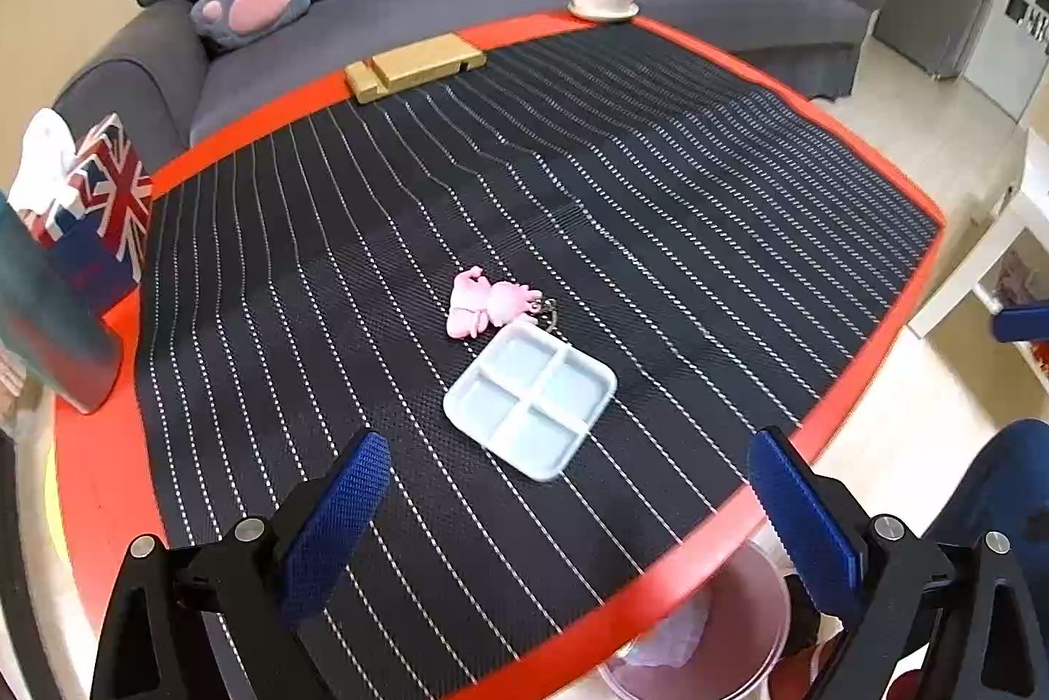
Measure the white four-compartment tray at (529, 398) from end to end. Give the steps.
True span ≈ 5.7 cm
Opposite edges: (473, 360), (587, 434)
Span in pixels = √((587 − 473)² + (434 − 360)²) = 136 px
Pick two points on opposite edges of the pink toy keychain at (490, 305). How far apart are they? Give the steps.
True span ≈ 4.3 cm
Opposite edges: (450, 300), (539, 311)
Span in pixels = √((539 − 450)² + (311 − 300)²) = 90 px
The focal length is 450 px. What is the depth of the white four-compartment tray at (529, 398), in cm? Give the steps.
Distance from the camera = focal length × true span / span in pixels = 450 × 5.7 / 136 = 18.9 cm
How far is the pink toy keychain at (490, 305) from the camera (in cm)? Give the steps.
Distance from the camera = focal length × true span / span in pixels = 450 × 4.3 / 90 = 21.5 cm
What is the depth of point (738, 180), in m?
0.293
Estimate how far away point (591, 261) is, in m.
0.242
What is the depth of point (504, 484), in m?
0.172
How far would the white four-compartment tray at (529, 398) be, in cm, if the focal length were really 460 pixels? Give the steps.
Distance from the camera = focal length × true span / span in pixels = 460 × 5.7 / 136 = 19.3 cm
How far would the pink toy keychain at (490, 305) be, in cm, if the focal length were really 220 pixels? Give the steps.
Distance from the camera = focal length × true span / span in pixels = 220 × 4.3 / 90 = 10.5 cm
